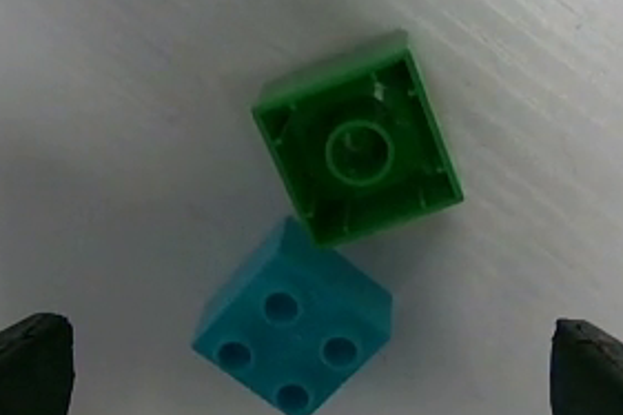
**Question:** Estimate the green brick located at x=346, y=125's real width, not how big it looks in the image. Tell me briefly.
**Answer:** 3.1 cm, roughly.

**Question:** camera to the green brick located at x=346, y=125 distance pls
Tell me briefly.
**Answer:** Roughly 16.4 cm from the viewpoint.

